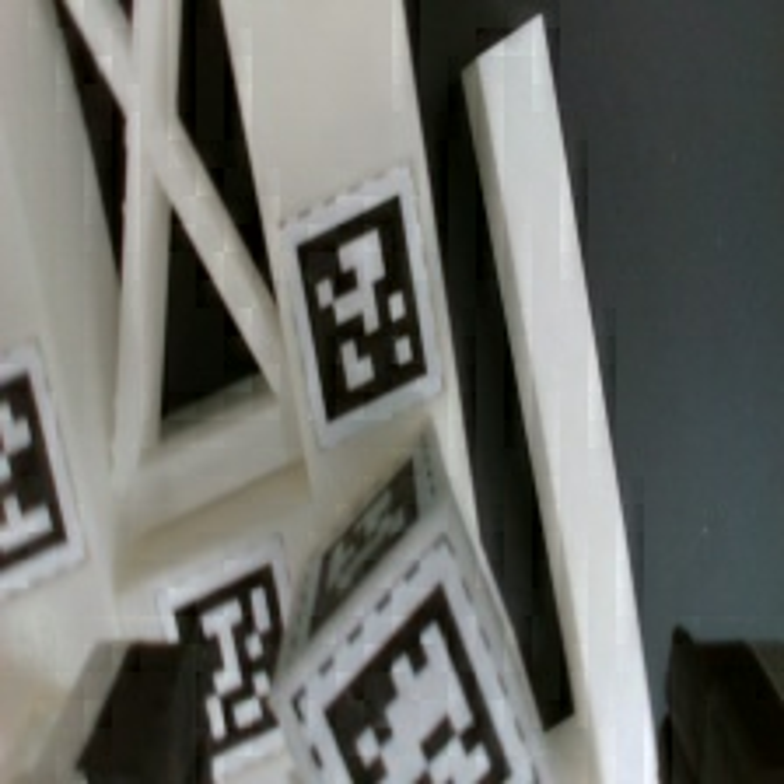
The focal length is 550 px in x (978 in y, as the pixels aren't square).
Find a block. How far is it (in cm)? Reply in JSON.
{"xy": [400, 666], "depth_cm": 7.7}
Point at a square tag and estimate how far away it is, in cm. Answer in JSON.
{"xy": [362, 309], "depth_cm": 10.2}
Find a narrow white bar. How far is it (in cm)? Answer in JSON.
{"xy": [509, 92], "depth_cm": 16.6}
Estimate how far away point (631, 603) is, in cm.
19.2
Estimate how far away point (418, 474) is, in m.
0.09
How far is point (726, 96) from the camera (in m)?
0.20
